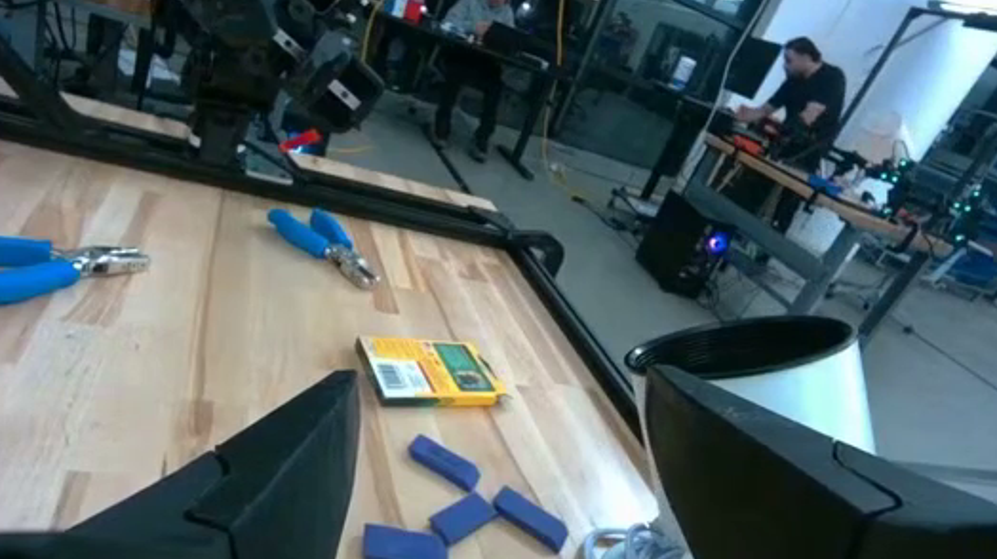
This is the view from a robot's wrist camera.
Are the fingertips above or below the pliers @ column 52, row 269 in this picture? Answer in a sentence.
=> The fingertips appear below the pliers @ column 52, row 269 in the picture.
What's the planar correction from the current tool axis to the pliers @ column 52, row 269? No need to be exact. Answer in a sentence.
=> Move 29 cm to the left and 8 cm down.
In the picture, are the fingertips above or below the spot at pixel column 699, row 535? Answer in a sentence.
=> In the picture, the fingertips are above the spot at pixel column 699, row 535.
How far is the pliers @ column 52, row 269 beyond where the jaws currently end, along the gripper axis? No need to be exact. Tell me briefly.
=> 31 cm in the pointing direction.
